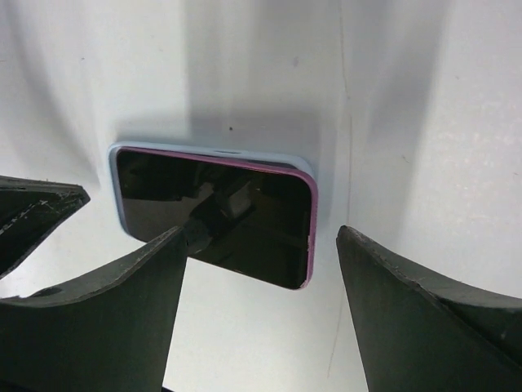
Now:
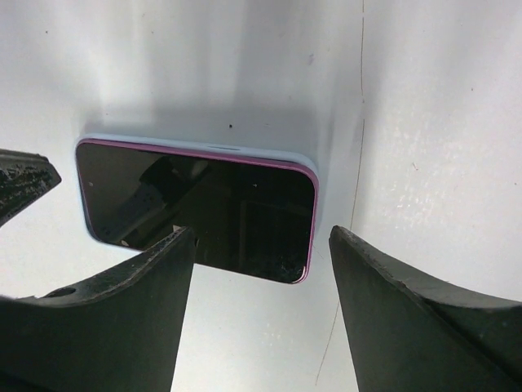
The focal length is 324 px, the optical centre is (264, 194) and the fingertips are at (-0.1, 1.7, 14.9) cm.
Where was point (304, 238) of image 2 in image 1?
[305, 245]
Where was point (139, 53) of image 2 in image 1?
[152, 70]
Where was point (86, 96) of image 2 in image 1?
[115, 110]
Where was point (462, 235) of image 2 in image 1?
[463, 229]
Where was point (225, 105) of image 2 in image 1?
[226, 111]
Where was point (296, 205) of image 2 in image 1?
[296, 208]
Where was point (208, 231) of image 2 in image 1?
[218, 232]
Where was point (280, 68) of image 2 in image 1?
[271, 72]
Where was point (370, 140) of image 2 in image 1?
[359, 136]
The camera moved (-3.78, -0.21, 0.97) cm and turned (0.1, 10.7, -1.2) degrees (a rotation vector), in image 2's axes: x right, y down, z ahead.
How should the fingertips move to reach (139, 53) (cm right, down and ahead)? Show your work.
Match in image 1: (152, 70)
Lens distortion: small
With the camera's turn undone = (152, 70) rotated by (-0.1, -10.7, 1.2) degrees = (82, 57)
Shift in x = 82 - 139 = -57 px
Pixels from centre = 82 - 264 = -182 px
Depth = (focal length · move right - pixels from centre · move ahead) / shift = (324 · (-3.78) - (-182) · 0.97) / (-57) = (-1224.72 - (-176.54)) / (-57) = -1048.18 / (-57) = 18.4 cm
Right of the camera = (x - centre x) · depth / focal length = (139 - 264) · 18.4 / 324 = -7.1 cm
Down from the camera = (y - centre y) · depth / focal length = (53 - 194) · 18.4 / 324 = -8.0 cm
From the fingertips = (right, down, depth) - fingertips = (-7.1, -8.0, 18.4) - (-0.1, 1.7, 14.9) = (-7.0, -9.7, 3.5) cm
Between the fingers? no
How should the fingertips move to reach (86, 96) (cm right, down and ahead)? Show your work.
Match in image 1: (115, 110)
Lens distortion: small
With the camera's turn undone = (115, 110) rotated by (-0.1, -10.7, 1.2) degrees = (36, 97)
Shift in x = 36 - 86 = -50 px
Pixels from centre = 36 - 264 = -228 px
Depth = (focal length · move right - pixels from centre · move ahead) / shift = (324 · (-3.78) - (-228) · 0.97) / (-50) = (-1224.72 - (-221.16)) / (-50) = -1003.56 / (-50) = 20.1 cm
Right of the camera = (x - centre x) · depth / focal length = (86 - 264) · 20.1 / 324 = -11.0 cm
Down from the camera = (y - centre y) · depth / focal length = (96 - 194) · 20.1 / 324 = -6.1 cm
From the fingertips = (right, down, depth) - fingertips = (-11.0, -6.1, 20.1) - (-0.1, 1.7, 14.9) = (-10.9, -7.8, 5.2) cm
Between the fingers? no
